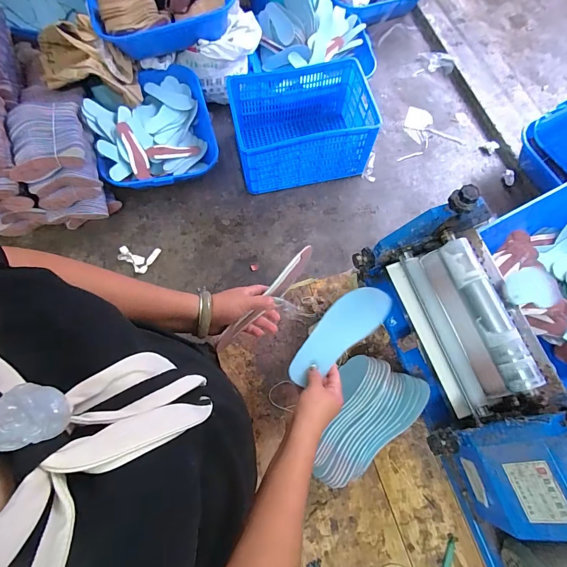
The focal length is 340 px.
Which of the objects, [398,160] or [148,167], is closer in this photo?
[148,167]

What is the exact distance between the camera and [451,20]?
2.01m

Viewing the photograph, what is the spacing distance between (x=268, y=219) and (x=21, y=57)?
1328 mm

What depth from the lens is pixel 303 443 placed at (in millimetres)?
445

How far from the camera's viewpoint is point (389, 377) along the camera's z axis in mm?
634

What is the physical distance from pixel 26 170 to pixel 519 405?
1.61 m

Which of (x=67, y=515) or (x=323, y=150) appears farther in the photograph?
(x=323, y=150)

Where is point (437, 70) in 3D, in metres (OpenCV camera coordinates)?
(0.843, -1.168, 1.885)

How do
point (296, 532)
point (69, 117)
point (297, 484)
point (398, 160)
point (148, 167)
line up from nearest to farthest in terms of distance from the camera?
point (296, 532)
point (297, 484)
point (69, 117)
point (148, 167)
point (398, 160)

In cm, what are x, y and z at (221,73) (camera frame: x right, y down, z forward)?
(-28.7, -97.3, 159.7)

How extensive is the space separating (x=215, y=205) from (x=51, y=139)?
66.0cm

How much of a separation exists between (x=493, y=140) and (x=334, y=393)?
181.4 centimetres

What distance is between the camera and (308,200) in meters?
1.63

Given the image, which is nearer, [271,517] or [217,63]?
[271,517]

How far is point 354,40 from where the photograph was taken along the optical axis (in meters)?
1.73

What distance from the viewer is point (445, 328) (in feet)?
2.05

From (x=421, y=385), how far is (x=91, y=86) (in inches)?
70.41

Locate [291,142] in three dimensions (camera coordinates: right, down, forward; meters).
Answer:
(0.033, -0.568, 1.387)

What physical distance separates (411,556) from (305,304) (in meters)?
0.49

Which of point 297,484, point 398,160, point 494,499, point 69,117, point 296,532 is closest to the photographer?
point 296,532

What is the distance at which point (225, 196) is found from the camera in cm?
162.6

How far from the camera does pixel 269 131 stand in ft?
5.76

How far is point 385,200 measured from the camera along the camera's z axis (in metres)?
1.66
